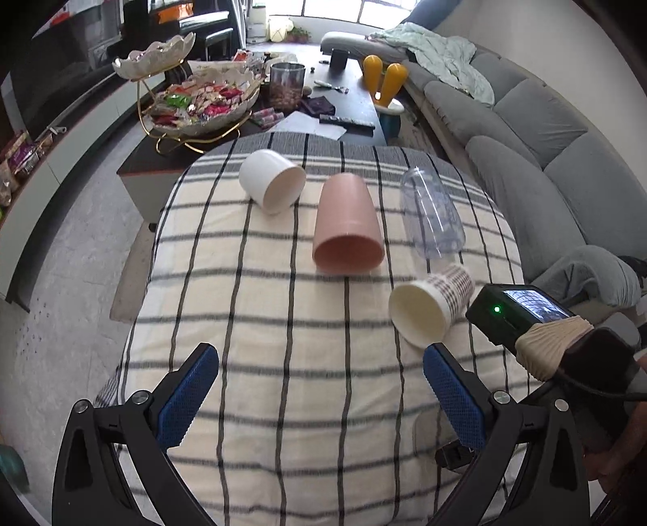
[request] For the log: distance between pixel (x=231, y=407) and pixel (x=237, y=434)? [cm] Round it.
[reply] About 3 centimeters.
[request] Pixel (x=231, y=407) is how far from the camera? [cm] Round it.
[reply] It's about 20 centimeters away.
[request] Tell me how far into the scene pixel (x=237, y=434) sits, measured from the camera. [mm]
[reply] It's about 192 millimeters away.
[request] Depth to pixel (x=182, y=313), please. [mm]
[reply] Maybe 238 millimeters.
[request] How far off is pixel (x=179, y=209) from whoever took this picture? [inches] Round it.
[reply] It's about 12 inches away.
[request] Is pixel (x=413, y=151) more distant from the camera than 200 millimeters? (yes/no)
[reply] yes
